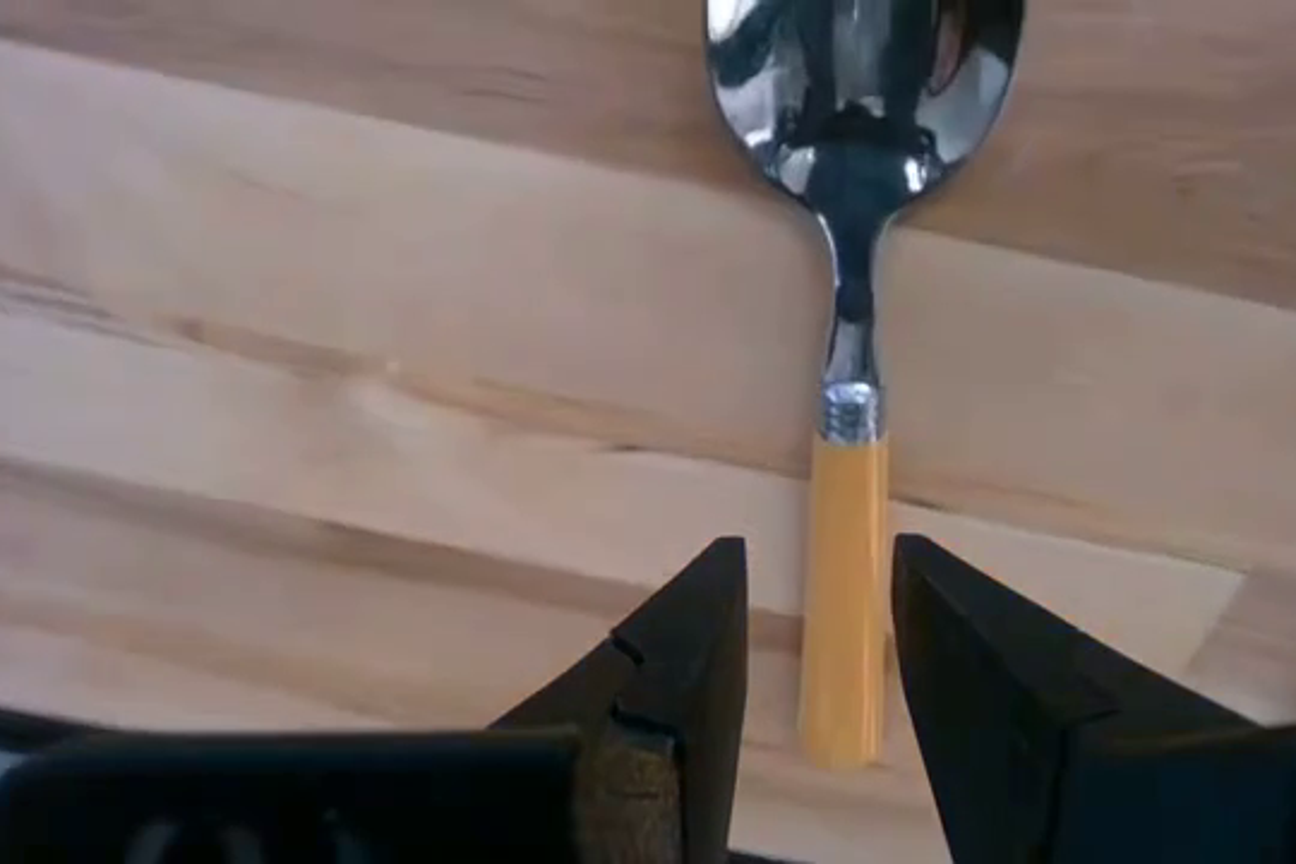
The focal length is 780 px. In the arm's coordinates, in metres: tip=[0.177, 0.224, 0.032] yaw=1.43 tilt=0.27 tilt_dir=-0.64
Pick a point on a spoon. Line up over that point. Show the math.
Spoon: pixel (848, 361)
Where the gripper would land: (832, 413)
Error right in the picture ≈ 0.002 m
Error up in the picture ≈ 0.009 m
Picture right, in the arm's axes = (cos(yaw), sin(yaw)) = (cos(1.43), sin(1.43)) = (0.140, 0.990)
Picture up, in the arm's axes = (-sin(yaw), cos(yaw)) = (-0.990, 0.140)
Move = error right * picture right + error up * picture up = 0.002 * (0.140, 0.990) + 0.009 * (-0.990, 0.140) = (-0.009, 0.003) m
New position = tip + move = (0.177, 0.224) + (-0.009, 0.003) = (0.168, 0.227) m
Distance to move = sqrt((-0.009)^2 + 0.003^2) = 0.009 m
Lined up already (within 0.02 m)? 0.009 < 0.02, so yes
